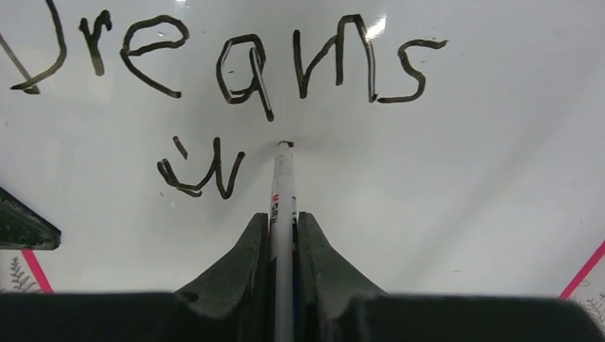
Prompt: Is the spot at 135,156 set back farther from the camera than the spot at 275,182? (Y/N)
Response: Y

Prompt: Can you tell how much farther the camera is from the spot at 262,125 than from the spot at 333,2? Measure in centimetres. Round it.
Response: 3 cm

Prompt: How far apart are the spot at 163,158 and the spot at 262,125 in real space, point to point? Measure in centimetres. Round it.
Response: 5 cm

